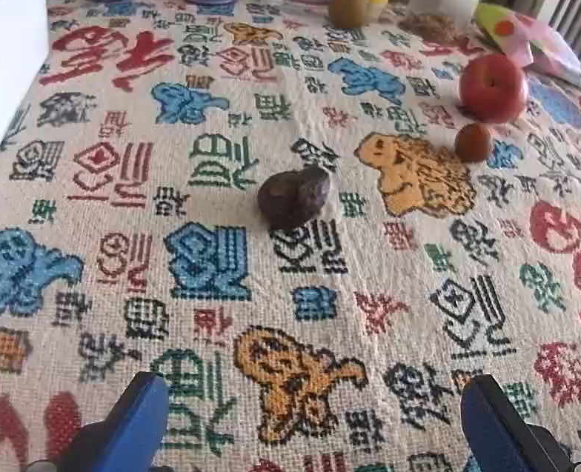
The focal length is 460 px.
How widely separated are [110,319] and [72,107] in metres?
0.189

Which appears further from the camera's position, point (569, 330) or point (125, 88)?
point (125, 88)

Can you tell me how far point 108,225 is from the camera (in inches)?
9.51

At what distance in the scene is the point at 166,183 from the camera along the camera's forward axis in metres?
0.272

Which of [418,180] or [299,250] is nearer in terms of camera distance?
[299,250]

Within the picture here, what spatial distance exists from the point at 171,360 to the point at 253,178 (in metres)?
0.133

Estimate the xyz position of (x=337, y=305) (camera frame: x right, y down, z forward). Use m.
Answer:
(0.024, 0.036, 0.232)

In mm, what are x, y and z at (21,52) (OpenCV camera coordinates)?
(-207, -142, 286)

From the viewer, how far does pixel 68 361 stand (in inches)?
7.33

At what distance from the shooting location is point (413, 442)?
7.41 inches

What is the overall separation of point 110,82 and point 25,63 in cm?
7.5

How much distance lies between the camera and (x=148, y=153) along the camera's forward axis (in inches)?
11.34

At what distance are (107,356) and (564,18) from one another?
254.6cm

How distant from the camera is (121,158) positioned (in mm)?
281

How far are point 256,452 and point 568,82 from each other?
0.660m

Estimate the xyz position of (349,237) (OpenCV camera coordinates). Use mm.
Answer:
(35, 1, 268)

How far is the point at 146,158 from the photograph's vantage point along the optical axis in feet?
0.933

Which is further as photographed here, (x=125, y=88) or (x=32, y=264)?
(x=125, y=88)

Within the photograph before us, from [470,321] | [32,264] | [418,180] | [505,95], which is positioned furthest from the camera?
[505,95]

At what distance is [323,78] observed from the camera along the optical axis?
1.284ft

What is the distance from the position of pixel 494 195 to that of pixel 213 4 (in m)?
0.370

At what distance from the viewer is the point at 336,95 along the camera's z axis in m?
0.376

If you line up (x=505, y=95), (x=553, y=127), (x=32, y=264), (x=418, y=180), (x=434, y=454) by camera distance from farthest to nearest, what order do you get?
(x=553, y=127) > (x=505, y=95) > (x=418, y=180) > (x=32, y=264) > (x=434, y=454)
